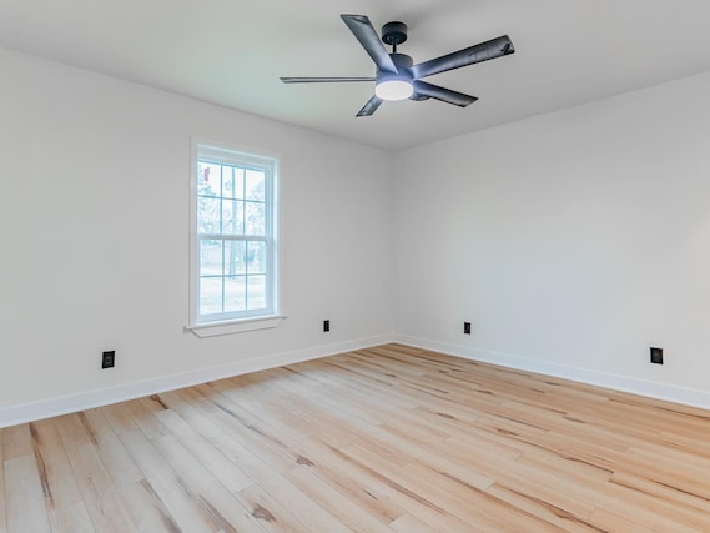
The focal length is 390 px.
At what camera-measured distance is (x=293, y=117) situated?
146 inches

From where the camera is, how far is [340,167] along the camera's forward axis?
4406 millimetres

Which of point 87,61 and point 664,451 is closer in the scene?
point 664,451

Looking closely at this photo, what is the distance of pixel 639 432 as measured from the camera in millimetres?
2402

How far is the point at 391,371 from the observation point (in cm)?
369

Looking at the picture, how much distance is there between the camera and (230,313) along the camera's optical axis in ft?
11.8

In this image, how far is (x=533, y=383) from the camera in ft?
10.9

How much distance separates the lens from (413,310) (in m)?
4.73

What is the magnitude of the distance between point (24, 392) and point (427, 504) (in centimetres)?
261

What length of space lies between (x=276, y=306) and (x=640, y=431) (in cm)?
299

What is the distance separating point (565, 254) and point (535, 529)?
2.55m

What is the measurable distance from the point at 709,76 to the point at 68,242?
184 inches

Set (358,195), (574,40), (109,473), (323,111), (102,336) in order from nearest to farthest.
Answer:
(109,473) → (574,40) → (102,336) → (323,111) → (358,195)

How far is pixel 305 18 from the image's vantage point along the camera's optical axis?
2.16m

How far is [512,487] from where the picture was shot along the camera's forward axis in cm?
183

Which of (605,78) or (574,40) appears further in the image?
(605,78)

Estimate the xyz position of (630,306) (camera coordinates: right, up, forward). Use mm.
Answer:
(2209, -319, 3133)

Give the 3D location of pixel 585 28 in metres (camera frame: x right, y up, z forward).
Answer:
(1.33, 1.37, 2.25)

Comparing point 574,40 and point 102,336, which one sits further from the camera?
point 102,336

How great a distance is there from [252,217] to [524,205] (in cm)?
262

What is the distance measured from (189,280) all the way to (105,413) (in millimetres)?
1123

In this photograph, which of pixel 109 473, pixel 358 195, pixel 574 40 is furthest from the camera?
pixel 358 195

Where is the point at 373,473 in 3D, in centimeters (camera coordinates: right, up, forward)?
(9, -103, 195)
